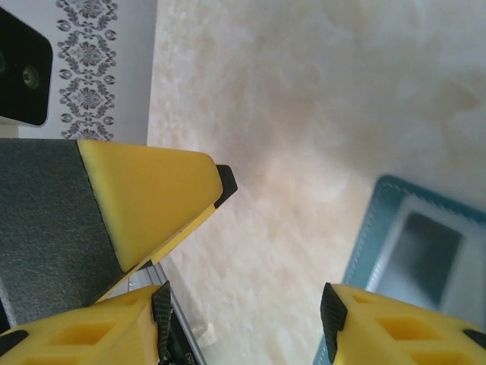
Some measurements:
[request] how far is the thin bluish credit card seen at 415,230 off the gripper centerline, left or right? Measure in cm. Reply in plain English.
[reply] That's 5.6cm right.
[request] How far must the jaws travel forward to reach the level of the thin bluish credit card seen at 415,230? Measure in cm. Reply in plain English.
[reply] 1.3cm.
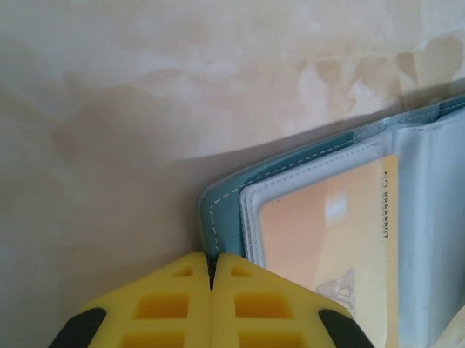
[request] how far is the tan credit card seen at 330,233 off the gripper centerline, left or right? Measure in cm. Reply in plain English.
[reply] That's 3.6cm right.
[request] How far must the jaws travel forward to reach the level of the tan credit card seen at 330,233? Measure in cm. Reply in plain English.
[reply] 1.3cm.
